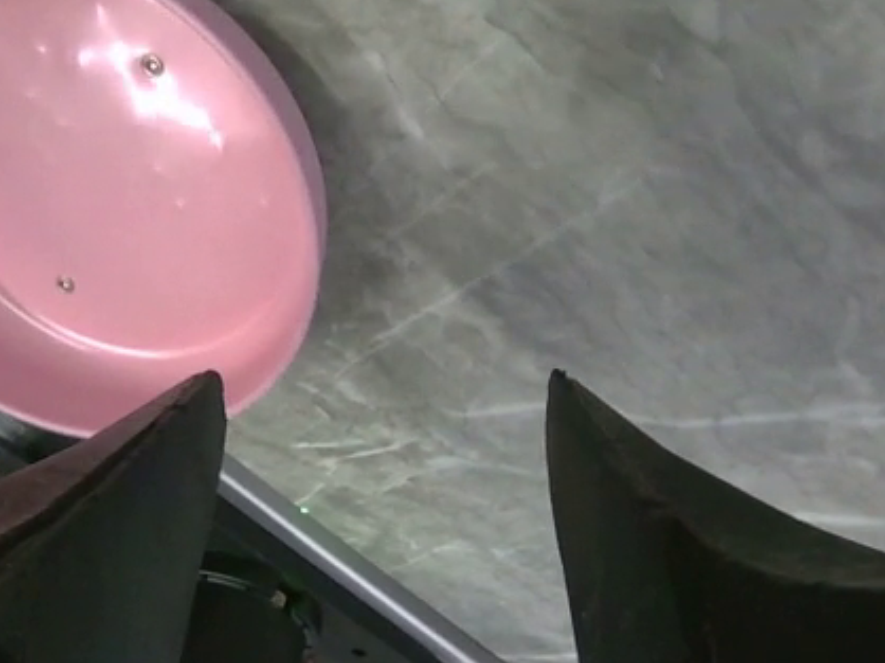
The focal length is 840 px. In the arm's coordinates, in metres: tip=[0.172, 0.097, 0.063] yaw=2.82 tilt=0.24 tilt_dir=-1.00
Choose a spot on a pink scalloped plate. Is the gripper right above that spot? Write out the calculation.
Pink scalloped plate: pixel (66, 183)
Where the gripper would land: (434, 208)
Offset right in the picture: about -0.085 m
Offset up in the picture: about 0.004 m
Picture right, in the arm's axes = (cos(yaw), sin(yaw)) = (cos(2.82), sin(2.82)) = (-0.949, 0.316)
Picture up, in the arm's axes = (-sin(yaw), cos(yaw)) = (-0.316, -0.949)
Move = offset right * picture right + offset up * picture up = -0.085 * (-0.949, 0.316) + 0.004 * (-0.316, -0.949) = (0.079, -0.031) m
Goal = tip + move = (0.172, 0.097) + (0.079, -0.031) = (0.251, 0.066) m
Distance to move = sqrt(0.079^2 + (-0.031)^2) = 0.085 m
Lined up (within 0.02 m)? 0.085 >= 0.02, so no
